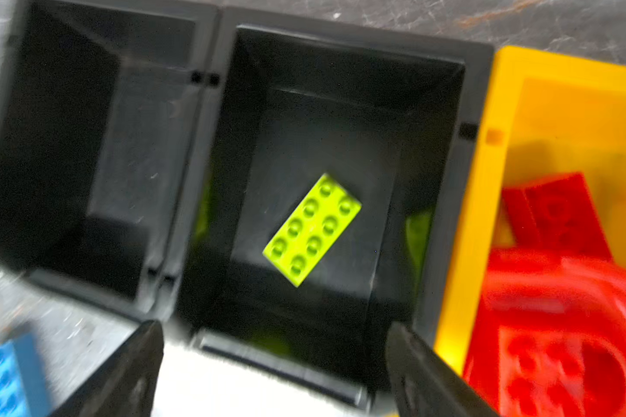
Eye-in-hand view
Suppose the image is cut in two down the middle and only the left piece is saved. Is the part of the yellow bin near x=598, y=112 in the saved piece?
no

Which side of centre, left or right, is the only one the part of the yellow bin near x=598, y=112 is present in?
right

